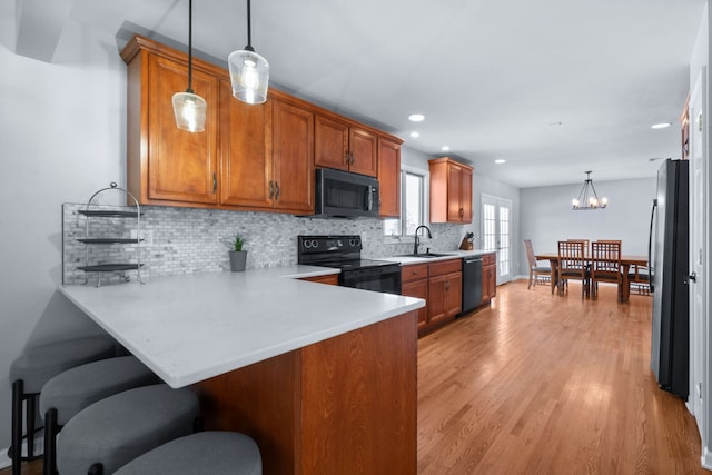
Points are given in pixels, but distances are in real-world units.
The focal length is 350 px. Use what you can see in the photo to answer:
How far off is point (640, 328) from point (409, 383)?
410 centimetres

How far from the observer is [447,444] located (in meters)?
1.87

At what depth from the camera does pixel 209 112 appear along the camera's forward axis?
226 centimetres

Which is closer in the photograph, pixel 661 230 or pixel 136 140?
pixel 136 140

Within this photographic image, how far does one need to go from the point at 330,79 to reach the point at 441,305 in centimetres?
274

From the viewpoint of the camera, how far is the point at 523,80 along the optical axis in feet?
8.84

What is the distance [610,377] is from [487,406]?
1.19 meters

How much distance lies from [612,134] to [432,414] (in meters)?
4.01

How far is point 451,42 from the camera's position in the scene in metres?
2.16

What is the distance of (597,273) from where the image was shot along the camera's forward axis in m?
5.83

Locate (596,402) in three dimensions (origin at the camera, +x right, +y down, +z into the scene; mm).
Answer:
(1605, 1097, 2307)

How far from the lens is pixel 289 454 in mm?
987

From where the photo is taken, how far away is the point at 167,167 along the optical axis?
2.07 m

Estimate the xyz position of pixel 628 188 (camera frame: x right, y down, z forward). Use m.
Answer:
(5.86, -1.06, 7.46)

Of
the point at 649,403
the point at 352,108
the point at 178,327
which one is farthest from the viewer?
the point at 352,108

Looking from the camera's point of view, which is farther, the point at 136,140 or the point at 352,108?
the point at 352,108

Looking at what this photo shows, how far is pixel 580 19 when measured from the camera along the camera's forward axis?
1930mm

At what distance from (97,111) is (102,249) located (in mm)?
813

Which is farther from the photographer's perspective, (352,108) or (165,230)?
(352,108)

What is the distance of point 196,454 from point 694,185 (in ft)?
9.08

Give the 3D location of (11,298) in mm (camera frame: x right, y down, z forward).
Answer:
(-1779, 316, 1789)

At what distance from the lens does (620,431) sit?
6.47 ft

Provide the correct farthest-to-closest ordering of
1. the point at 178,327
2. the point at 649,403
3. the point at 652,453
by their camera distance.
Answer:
the point at 649,403
the point at 652,453
the point at 178,327
